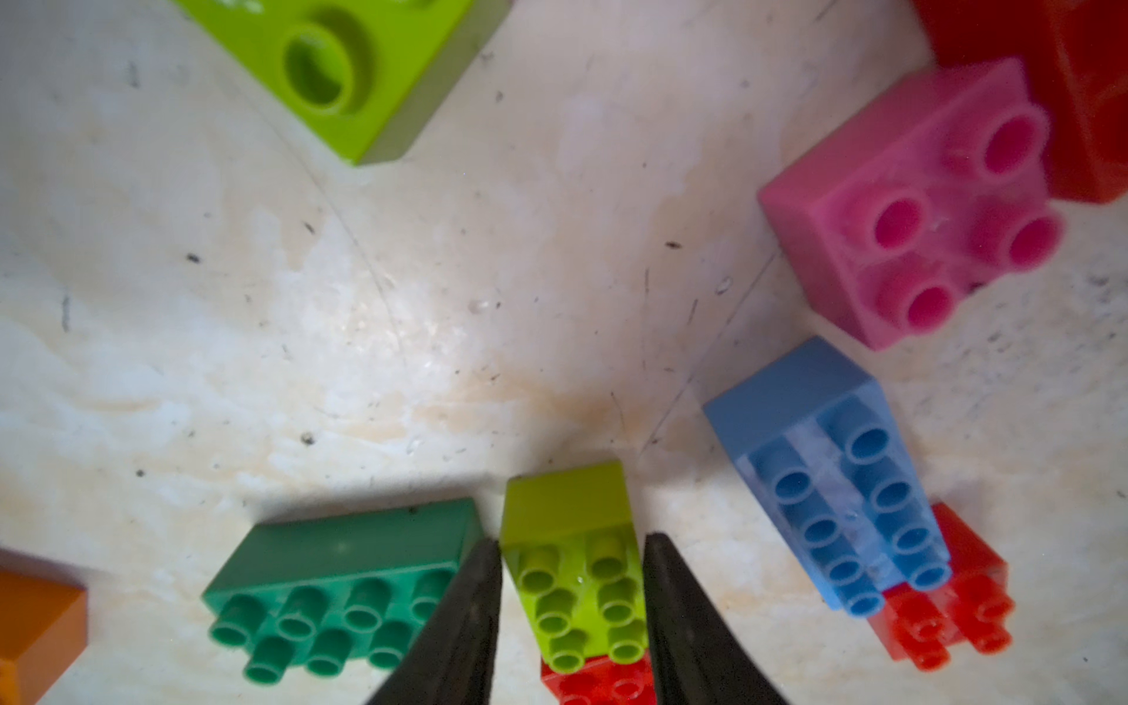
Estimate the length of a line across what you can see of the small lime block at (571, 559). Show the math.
Physical size ≈ 4.7 cm
Opposite edges: (555, 472), (589, 657)
Apparent size = √((589 - 555)² + (657 - 472)²) = 188 px
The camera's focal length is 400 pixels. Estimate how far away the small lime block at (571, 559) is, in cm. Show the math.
Depth = focal length × physical size / apparent size = 400 × 4.7 / 188 = 10.0 cm
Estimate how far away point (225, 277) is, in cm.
8.3
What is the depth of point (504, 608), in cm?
13.1
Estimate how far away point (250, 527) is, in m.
0.11
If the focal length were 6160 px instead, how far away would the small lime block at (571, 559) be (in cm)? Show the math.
Depth = focal length × physical size / apparent size = 6160 × 4.7 / 188 = 154.0 cm
